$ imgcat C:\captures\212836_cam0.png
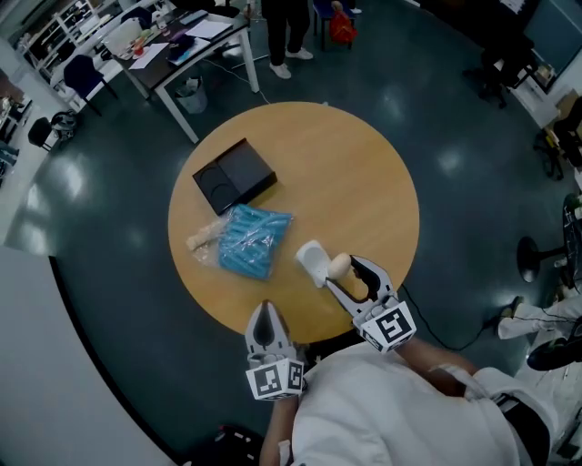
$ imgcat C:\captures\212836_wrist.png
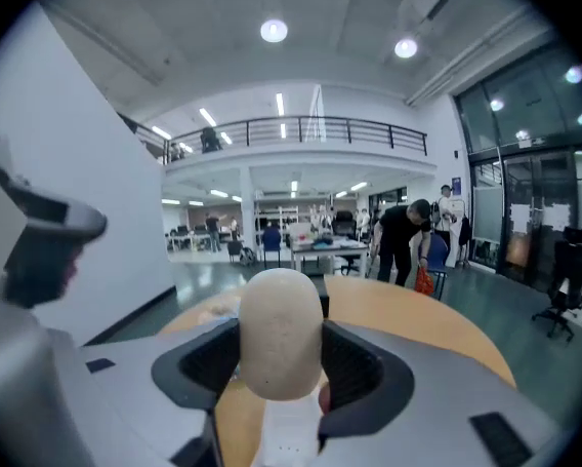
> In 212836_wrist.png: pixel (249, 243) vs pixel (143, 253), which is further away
Farther: pixel (249, 243)
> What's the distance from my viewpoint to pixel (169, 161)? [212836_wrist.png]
Somewhere near 11.6 ft.
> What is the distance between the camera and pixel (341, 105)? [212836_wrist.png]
11.5 ft, roughly.
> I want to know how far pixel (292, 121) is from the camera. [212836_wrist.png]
12.4 ft from the camera.
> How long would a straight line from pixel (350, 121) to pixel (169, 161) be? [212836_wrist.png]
About 16.5 ft apart.
